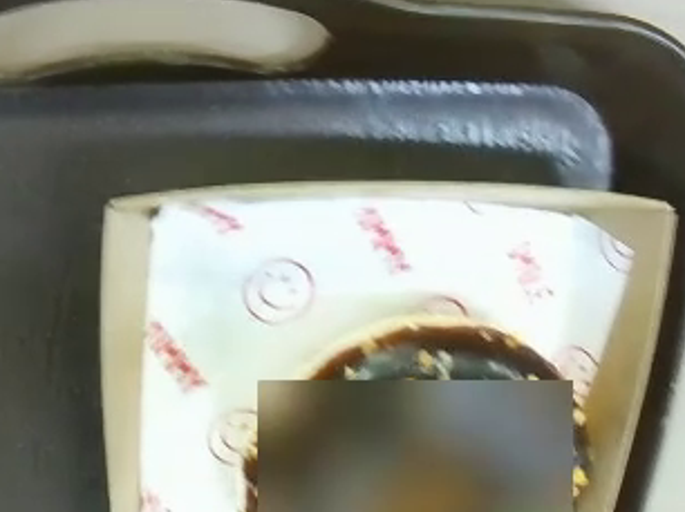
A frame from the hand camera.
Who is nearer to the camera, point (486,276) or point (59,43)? Point (59,43).
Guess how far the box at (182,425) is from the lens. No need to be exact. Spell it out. Twenty-one centimetres.
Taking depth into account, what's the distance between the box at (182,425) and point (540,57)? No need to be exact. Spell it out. Thirteen centimetres.
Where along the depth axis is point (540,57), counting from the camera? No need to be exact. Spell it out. Twenty centimetres.
